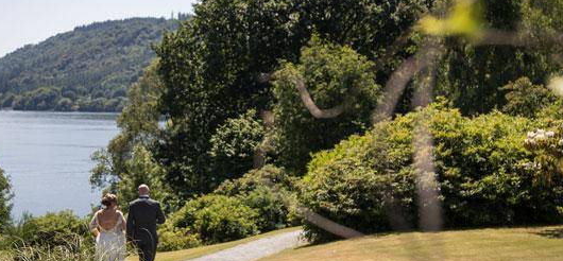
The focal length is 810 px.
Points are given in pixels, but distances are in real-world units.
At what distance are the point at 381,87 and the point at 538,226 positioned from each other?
14609 mm

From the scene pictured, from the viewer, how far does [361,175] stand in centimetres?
1777

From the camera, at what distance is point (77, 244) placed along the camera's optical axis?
884 centimetres

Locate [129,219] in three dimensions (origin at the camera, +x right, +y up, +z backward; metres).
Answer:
(-2.37, -1.38, -12.51)

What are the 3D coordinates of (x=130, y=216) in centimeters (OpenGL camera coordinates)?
(-235, -134, -1249)

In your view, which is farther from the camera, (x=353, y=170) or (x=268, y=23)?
(x=268, y=23)

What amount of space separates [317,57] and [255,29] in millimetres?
7551

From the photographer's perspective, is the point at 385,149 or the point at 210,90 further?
the point at 210,90

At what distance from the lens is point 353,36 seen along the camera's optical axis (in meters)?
34.7

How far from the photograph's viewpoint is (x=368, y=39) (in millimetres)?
34390

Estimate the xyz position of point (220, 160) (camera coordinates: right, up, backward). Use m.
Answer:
(-2.59, -1.28, -34.14)

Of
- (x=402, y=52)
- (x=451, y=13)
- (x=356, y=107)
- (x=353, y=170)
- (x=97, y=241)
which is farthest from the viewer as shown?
(x=402, y=52)

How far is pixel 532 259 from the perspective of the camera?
12351 mm

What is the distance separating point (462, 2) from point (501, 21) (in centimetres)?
2649

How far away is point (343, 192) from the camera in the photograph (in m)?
18.0

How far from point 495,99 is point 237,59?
13042 millimetres

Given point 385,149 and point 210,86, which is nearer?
point 385,149

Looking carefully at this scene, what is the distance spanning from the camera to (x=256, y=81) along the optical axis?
36.7 m

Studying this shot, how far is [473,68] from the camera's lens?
90.9 feet

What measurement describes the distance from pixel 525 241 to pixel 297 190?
9991 mm

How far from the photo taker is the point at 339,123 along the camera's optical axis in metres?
27.7

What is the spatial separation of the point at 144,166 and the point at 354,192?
83.9 ft

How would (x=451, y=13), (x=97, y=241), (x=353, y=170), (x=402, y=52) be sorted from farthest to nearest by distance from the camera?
(x=402, y=52)
(x=353, y=170)
(x=97, y=241)
(x=451, y=13)
